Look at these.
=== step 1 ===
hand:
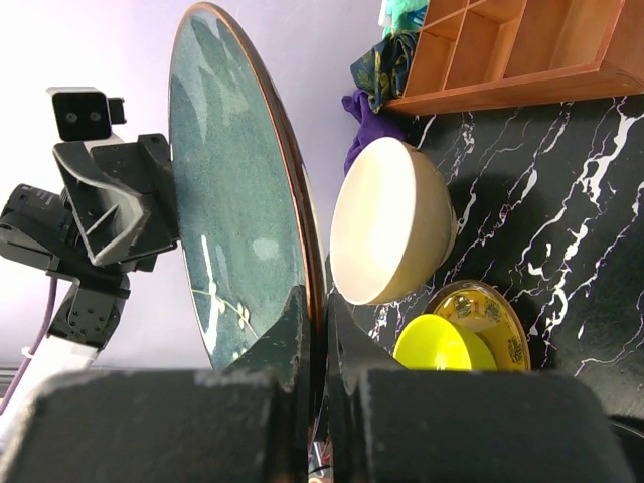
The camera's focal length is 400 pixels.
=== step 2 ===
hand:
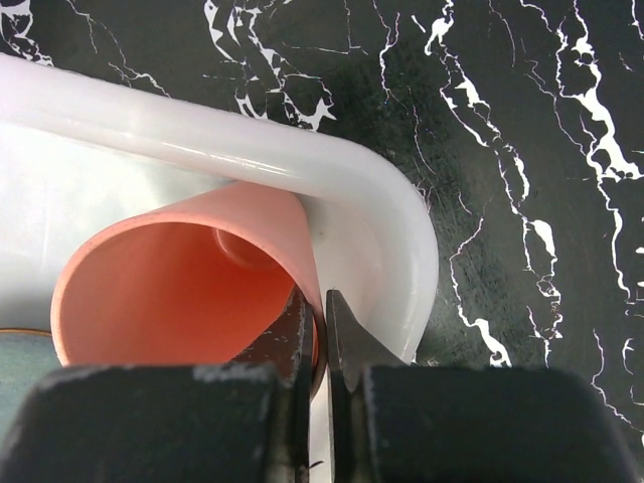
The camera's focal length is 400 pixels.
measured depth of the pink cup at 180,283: 7.1 inches
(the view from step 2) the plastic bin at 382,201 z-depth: 4.6 inches
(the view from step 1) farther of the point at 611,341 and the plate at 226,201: the point at 611,341
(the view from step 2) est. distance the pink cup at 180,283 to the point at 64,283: 2.6 inches
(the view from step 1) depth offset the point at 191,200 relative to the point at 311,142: -16.9 inches
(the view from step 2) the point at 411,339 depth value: 5.1 inches
